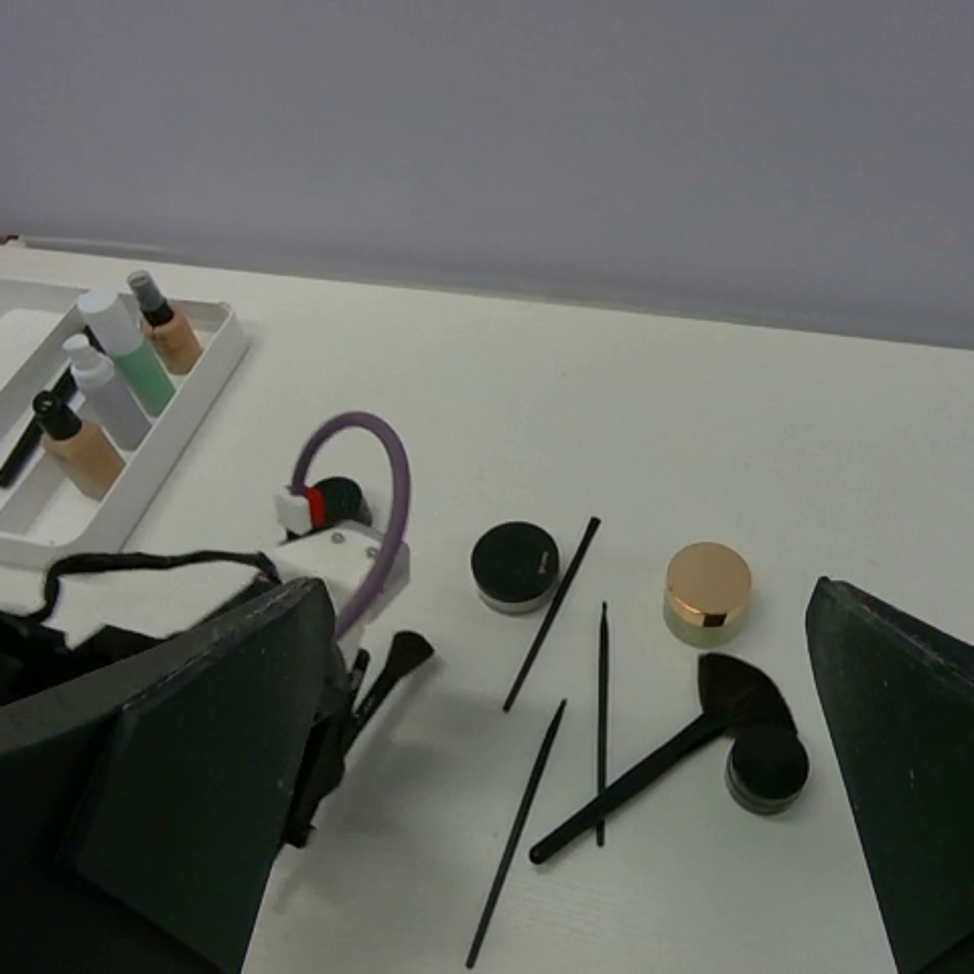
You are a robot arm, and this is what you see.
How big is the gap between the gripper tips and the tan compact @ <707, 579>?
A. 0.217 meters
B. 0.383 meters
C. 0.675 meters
B
